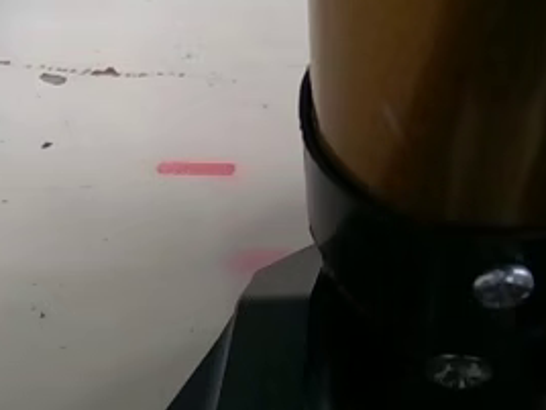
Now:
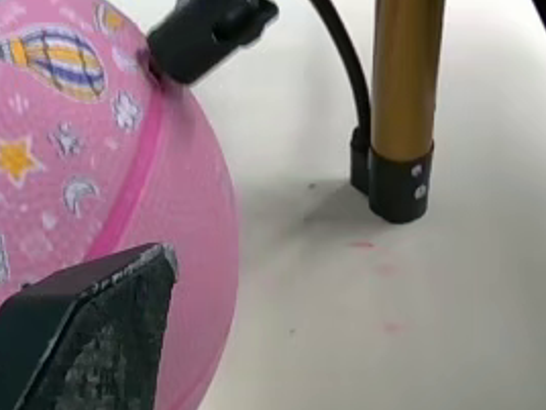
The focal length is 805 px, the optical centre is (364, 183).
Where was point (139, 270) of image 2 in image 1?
on the gripper
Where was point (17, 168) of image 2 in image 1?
out of view
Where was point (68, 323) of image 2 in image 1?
on the gripper
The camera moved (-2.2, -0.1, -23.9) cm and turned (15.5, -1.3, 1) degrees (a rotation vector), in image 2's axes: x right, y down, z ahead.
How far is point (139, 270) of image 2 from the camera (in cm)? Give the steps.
Match in image 1: it moves with the camera, so can't triangulate
Depth ≈ 8.9 cm
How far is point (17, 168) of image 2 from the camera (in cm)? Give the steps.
Match in image 1: out of view, so can't triangulate
Depth ≈ 16.4 cm
